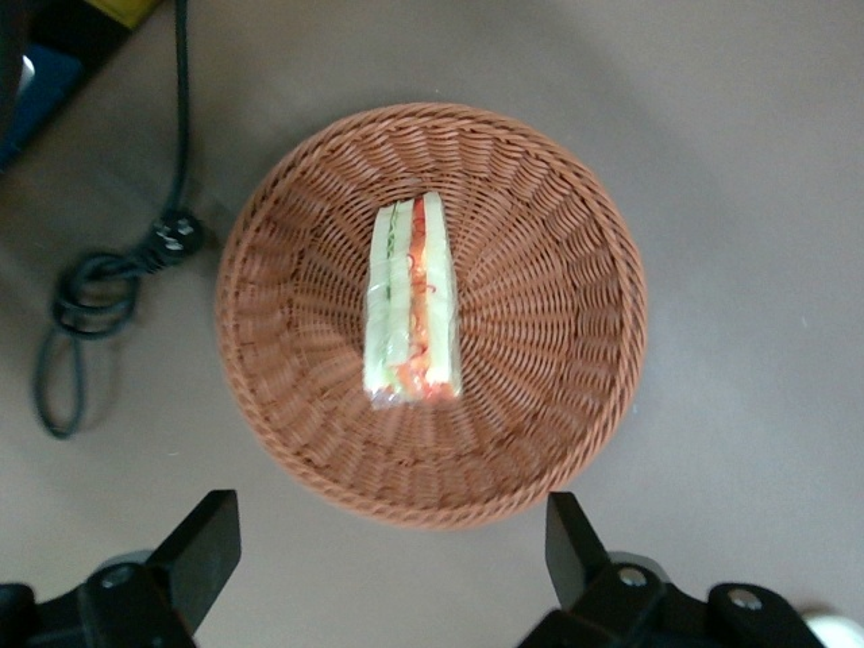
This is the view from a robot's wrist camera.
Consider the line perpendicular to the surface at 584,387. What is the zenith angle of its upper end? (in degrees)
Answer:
57
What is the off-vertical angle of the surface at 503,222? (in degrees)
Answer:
85
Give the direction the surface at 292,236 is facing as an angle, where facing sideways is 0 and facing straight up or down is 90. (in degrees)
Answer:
33
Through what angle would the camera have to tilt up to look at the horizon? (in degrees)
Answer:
80
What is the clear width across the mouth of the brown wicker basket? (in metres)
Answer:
0.272
